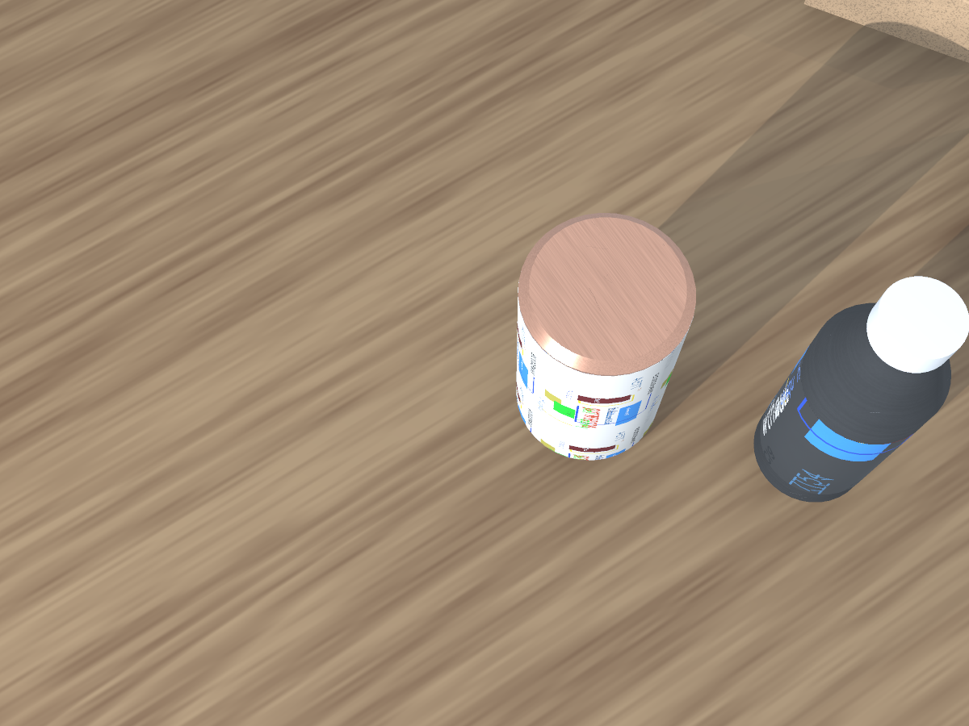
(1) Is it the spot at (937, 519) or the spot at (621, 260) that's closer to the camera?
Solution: The spot at (621, 260).
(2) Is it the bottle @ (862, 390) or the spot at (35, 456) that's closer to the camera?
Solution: The bottle @ (862, 390).
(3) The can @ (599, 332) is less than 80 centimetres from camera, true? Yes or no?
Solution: Yes.
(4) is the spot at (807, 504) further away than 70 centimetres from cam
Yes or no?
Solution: No.
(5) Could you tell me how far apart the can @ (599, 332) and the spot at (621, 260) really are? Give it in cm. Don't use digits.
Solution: Three centimetres.
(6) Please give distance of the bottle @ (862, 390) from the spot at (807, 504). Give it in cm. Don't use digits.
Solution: Twelve centimetres.
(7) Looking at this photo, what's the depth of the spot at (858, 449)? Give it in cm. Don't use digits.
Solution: Forty-four centimetres.
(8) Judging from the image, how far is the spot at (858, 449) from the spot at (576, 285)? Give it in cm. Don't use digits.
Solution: Thirteen centimetres.
